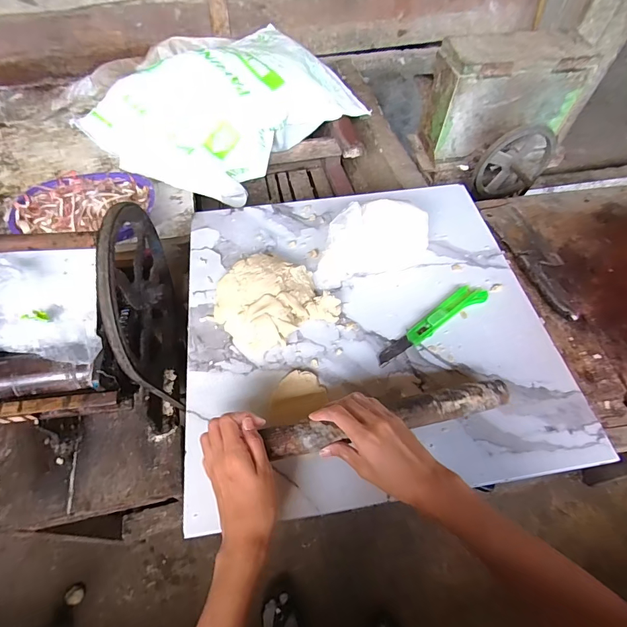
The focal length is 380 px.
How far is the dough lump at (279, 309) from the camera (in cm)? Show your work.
Endpoints: (216, 324), (312, 274)
True size ≈ 15.1 cm
Size in the image = √((312 − 216)² + (324 − 274)²) = 108 px
Distance = focal length × true size / size in the image = 380 × 15.1 / 108 = 53.1 cm
